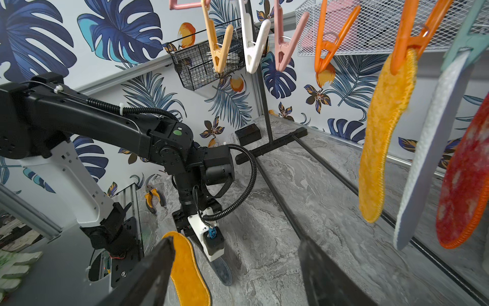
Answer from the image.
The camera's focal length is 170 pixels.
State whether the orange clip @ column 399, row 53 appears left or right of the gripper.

Right.

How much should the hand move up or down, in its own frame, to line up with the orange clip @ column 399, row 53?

9.1 cm up.

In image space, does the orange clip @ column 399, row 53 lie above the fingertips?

Yes.

